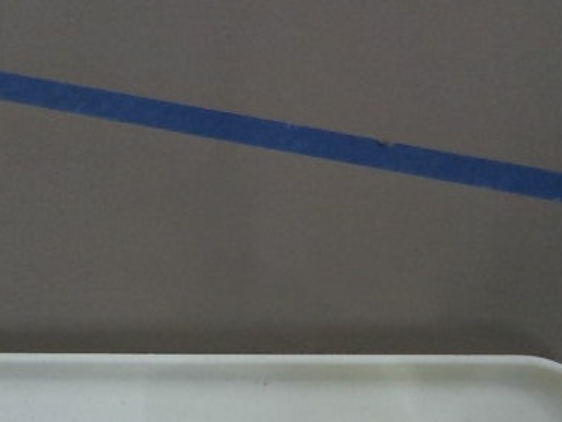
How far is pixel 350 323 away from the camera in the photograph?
0.24 meters

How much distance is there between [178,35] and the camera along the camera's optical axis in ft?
0.80

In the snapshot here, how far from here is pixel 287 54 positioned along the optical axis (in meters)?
0.24

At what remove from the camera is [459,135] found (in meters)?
0.24

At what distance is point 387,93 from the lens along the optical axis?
0.24m

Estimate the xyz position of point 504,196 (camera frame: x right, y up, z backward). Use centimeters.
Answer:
(7.6, 0.5, -24.2)

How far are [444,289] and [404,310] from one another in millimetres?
16

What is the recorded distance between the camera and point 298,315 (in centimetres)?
23.9

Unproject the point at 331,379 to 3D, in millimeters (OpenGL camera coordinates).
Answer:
(17, -57, -235)

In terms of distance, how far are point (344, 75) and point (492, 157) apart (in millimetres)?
58

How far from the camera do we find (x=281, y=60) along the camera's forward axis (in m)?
0.24

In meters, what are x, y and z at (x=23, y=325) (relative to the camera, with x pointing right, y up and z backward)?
(-0.090, -0.040, -0.238)

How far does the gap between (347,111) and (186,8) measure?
66mm

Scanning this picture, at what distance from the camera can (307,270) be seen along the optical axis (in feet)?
0.79

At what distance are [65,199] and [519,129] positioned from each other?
0.16m

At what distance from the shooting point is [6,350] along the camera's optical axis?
9.34 inches

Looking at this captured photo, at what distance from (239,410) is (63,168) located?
0.10 meters

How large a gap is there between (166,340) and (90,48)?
10.5cm
